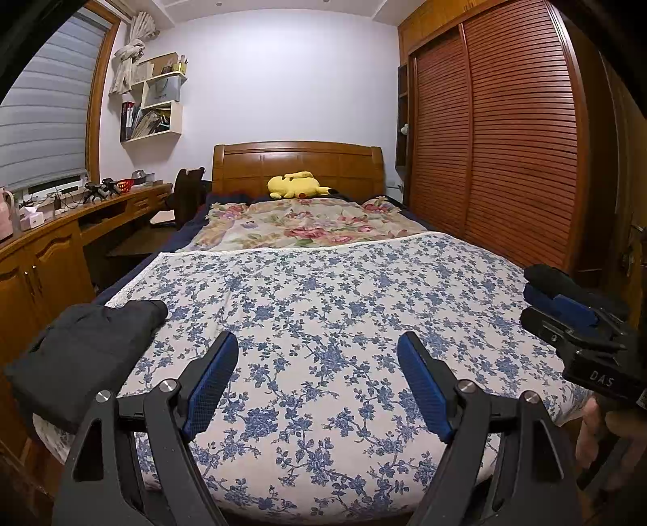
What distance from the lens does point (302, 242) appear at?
1.002m

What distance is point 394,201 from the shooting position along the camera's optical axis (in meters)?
1.691

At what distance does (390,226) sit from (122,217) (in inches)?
59.51

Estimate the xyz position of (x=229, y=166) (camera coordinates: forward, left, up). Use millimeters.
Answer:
(1720, 671, 816)

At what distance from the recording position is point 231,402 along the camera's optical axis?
0.990ft

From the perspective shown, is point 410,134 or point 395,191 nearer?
point 410,134

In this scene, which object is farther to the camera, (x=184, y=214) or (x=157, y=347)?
(x=184, y=214)

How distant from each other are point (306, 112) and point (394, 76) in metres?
0.900

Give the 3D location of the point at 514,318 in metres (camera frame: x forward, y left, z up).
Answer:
(0.473, -0.496, -0.115)

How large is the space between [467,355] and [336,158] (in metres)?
1.786

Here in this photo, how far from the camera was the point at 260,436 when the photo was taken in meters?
0.248

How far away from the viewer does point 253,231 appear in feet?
3.713

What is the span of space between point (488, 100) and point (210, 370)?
1.340m

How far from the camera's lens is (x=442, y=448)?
0.226 metres

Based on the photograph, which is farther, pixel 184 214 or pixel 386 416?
pixel 184 214

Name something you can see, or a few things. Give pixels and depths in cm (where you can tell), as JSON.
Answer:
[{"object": "single black garment", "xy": [85, 356]}, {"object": "bed", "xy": [323, 316], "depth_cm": 53.0}, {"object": "wooden headboard", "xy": [299, 162], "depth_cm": 178.4}, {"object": "pink-flowered quilt", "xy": [311, 224], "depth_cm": 128.4}]

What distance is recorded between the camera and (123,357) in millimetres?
309

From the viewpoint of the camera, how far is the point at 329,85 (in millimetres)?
1617
